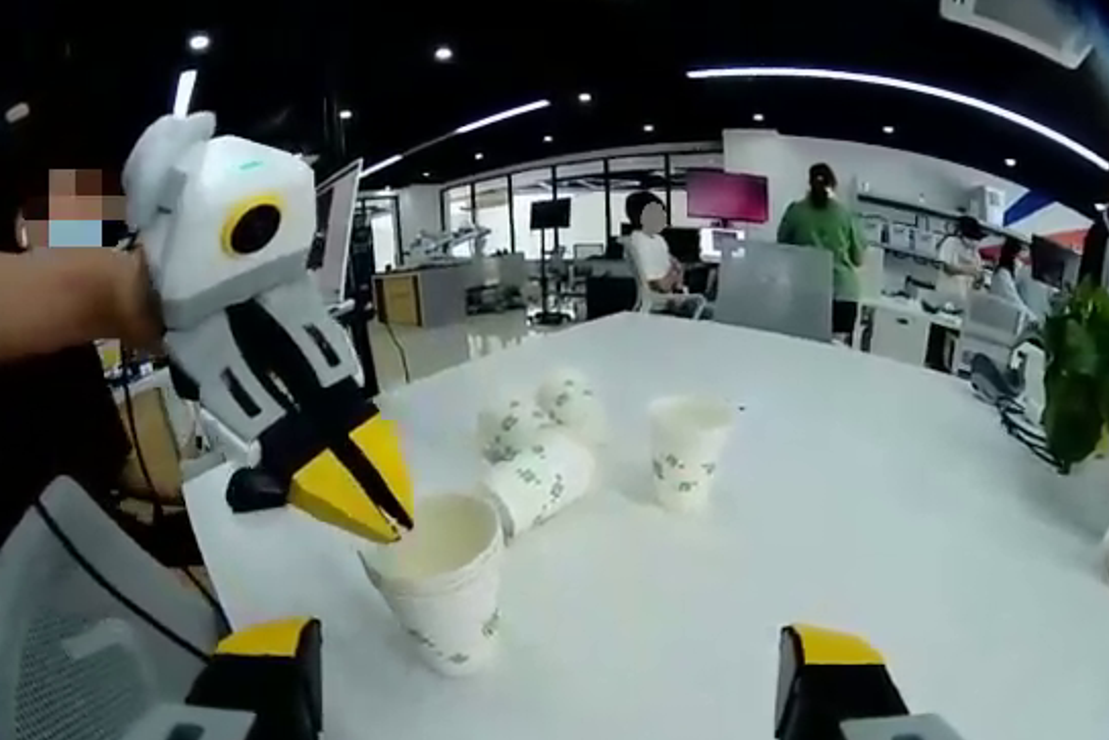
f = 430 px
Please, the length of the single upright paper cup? Approx. 10 centimetres.
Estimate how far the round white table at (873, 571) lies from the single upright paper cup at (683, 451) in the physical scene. Approx. 19 centimetres.
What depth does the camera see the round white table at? Approx. 25 centimetres.
